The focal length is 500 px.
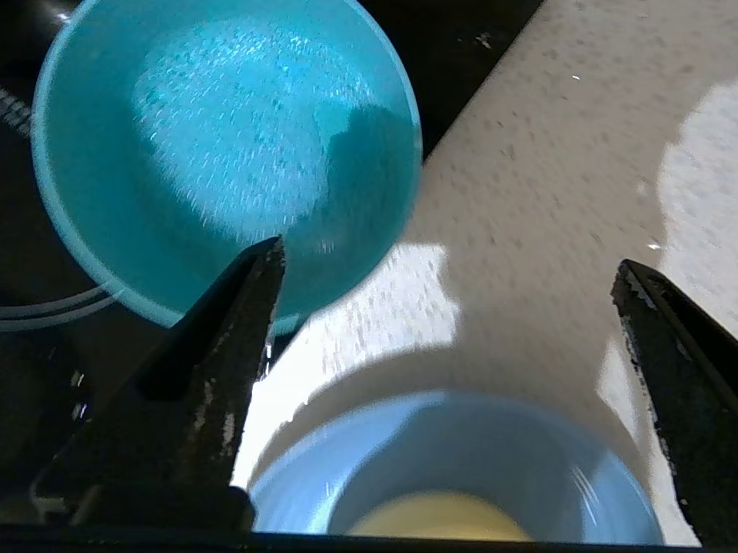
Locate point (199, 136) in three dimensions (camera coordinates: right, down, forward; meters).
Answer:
(-0.062, -0.052, 0.190)

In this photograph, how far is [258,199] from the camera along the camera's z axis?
194 mm

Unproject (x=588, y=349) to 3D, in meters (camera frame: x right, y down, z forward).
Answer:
(0.099, 0.032, 0.217)

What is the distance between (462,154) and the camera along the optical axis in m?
0.204

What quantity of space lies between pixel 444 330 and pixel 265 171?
97 mm

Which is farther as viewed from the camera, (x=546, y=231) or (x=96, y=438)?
(x=546, y=231)

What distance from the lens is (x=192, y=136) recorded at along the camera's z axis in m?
0.190

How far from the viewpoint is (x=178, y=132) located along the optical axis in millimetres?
189

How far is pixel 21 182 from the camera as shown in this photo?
0.661 ft

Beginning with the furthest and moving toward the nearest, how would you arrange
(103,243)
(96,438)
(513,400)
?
1. (513,400)
2. (103,243)
3. (96,438)

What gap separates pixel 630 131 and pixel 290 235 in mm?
148

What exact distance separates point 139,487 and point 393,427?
0.155 meters

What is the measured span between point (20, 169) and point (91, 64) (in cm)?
6.2

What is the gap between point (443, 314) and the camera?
0.695ft

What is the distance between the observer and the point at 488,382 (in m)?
0.216

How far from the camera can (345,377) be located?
0.215 meters

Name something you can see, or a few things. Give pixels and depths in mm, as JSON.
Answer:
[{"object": "teal bowl", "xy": [218, 145], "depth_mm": 191}]

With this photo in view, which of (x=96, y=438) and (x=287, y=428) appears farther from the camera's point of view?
(x=287, y=428)
